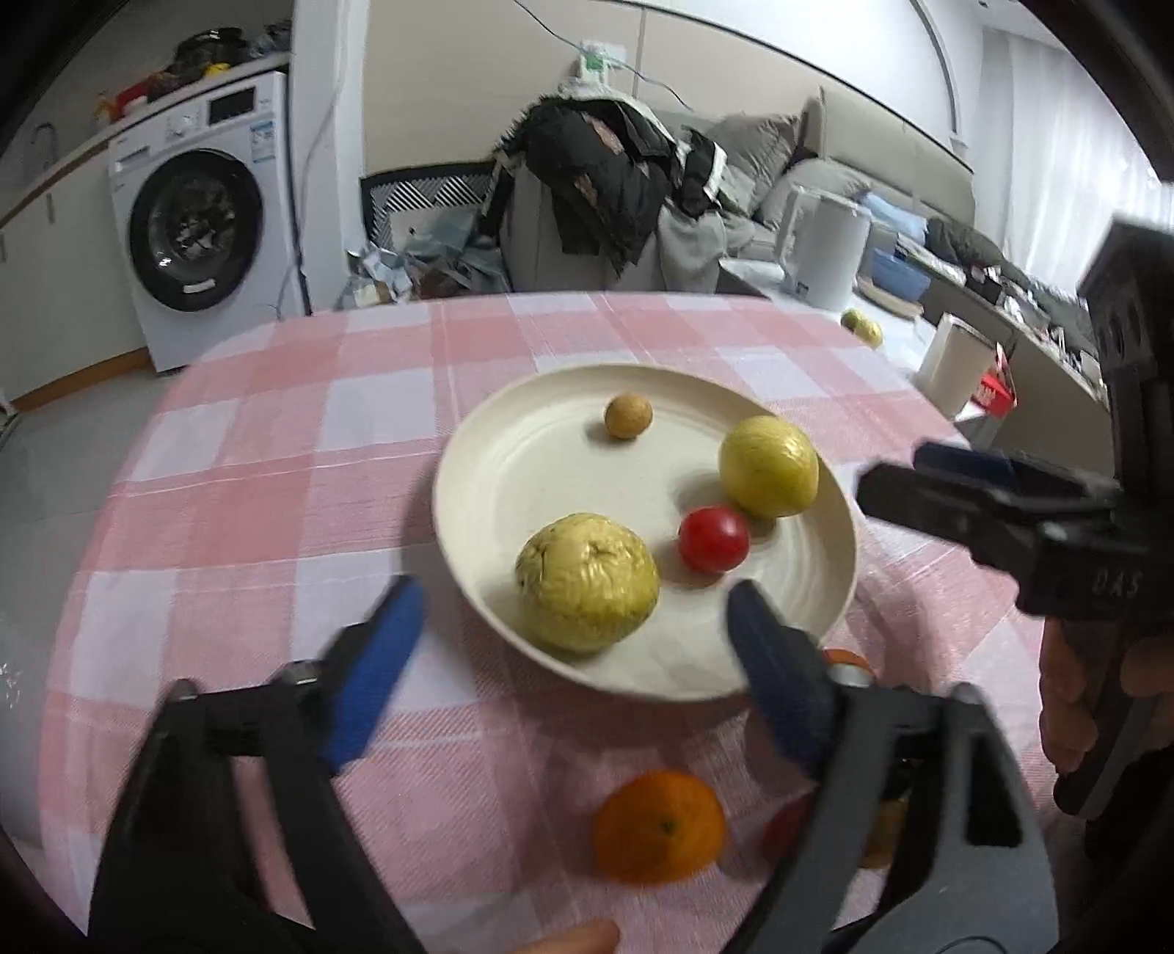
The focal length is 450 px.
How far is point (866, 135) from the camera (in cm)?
140.9
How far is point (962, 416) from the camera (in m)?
0.51
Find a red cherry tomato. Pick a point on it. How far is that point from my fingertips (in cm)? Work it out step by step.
Where the fingertips would meet: pixel (573, 577), depth ≈ 13.1 cm
Red cherry tomato: pixel (712, 538), depth ≈ 17.3 cm
Forward = object depth - fingertip depth = 17.3 - 13.1 = 4.2 cm
Right of the fingertips ≈ 5.5 cm
Down from the fingertips ≈ -0.3 cm
Total distance = √(forward² + right² + down²) = √(4.2² + 5.5² + (-0.3)²) = 6.9 cm
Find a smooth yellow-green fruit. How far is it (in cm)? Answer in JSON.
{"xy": [767, 464], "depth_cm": 18.7}
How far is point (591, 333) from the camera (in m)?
0.35
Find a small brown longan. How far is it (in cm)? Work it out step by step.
Pixel: (628, 417)
Opposite edges: (603, 417), (653, 417)
Size in pixels = 653 - 603 = 50 px
Physical size ≈ 2.7 cm
Distance = focal length · physical size / size in pixels = 450 · 2.7 / 50 = 24.3 cm
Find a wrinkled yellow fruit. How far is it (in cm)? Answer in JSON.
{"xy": [586, 582], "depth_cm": 13.3}
